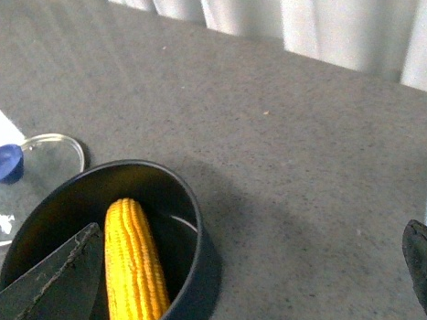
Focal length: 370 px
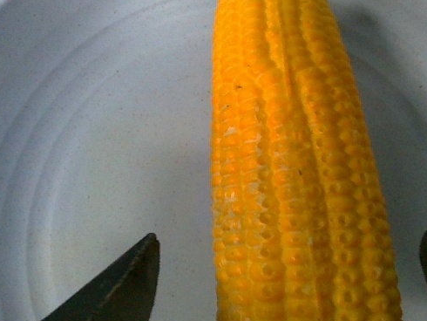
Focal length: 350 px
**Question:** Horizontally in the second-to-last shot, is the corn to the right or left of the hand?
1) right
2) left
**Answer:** 2) left

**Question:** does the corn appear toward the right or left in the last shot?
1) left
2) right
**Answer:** 2) right

